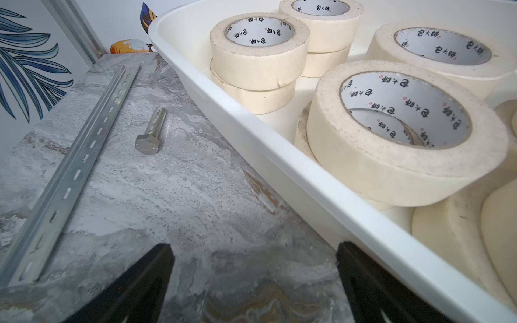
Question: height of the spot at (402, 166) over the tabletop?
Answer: 76 millimeters

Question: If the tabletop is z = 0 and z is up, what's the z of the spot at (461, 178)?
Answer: 75 millimeters

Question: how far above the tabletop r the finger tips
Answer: 48 millimeters

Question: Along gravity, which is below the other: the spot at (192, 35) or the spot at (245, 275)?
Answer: The spot at (245, 275)

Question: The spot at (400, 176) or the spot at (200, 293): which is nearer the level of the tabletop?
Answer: The spot at (200, 293)

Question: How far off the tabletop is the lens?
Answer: 154 millimeters

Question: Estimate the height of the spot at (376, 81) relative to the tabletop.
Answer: 73 millimeters

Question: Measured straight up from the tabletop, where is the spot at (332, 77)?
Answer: 79 millimeters

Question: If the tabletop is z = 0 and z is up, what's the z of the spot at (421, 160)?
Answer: 76 millimeters

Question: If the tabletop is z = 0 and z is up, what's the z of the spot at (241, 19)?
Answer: 82 millimeters

